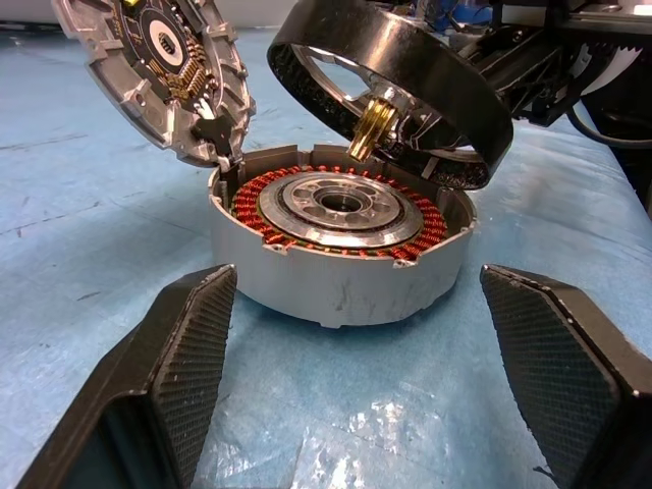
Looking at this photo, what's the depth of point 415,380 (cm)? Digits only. 11.7
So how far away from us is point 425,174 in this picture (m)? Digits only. 0.167
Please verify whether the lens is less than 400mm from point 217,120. Yep.
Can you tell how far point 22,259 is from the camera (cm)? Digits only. 13.8
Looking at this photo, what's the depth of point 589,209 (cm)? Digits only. 25.2
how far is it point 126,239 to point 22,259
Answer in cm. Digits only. 3.4
